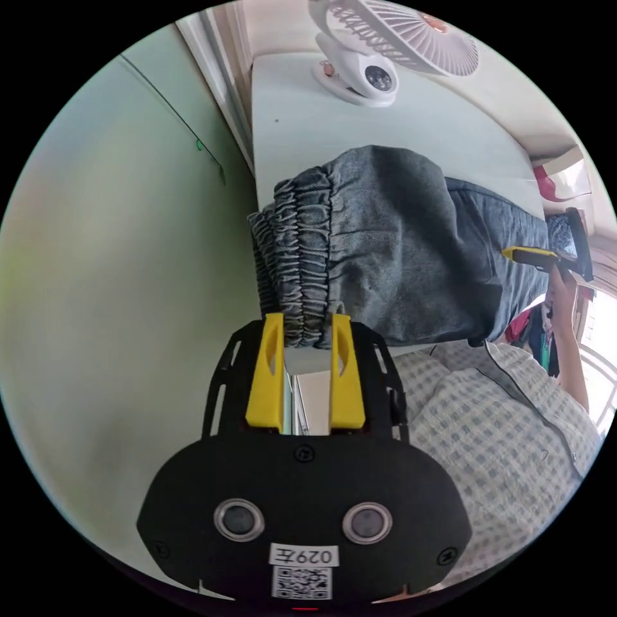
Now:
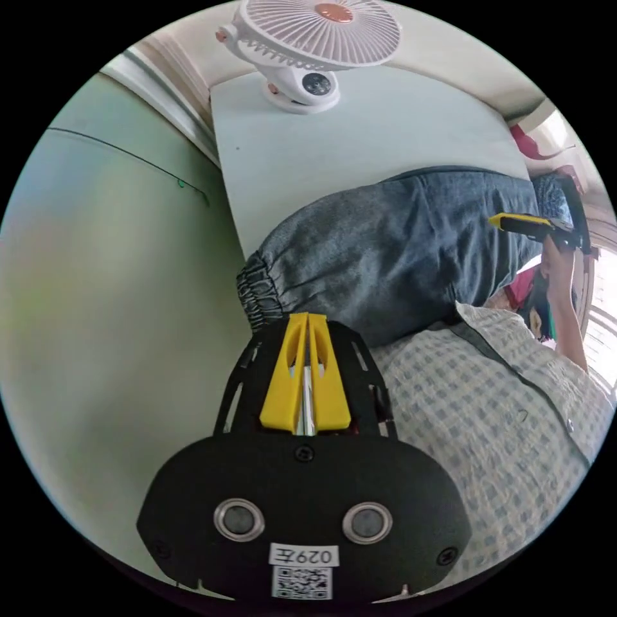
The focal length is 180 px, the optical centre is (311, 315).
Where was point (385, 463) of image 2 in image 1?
on the gripper
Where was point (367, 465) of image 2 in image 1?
on the gripper
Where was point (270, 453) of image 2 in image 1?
on the gripper
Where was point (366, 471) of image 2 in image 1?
on the gripper
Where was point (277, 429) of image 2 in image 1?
on the gripper
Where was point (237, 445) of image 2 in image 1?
on the gripper
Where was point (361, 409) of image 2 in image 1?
on the gripper
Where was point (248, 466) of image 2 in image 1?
on the gripper
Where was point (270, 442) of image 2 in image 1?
on the gripper
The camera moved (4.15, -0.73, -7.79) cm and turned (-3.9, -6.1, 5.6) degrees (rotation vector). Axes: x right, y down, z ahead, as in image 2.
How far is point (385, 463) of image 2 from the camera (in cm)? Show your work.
In image 1: it moves with the camera, so can't triangulate
Estimated depth ≈ 4.2 cm
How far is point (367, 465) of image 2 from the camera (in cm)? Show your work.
In image 1: it moves with the camera, so can't triangulate
Estimated depth ≈ 4.2 cm
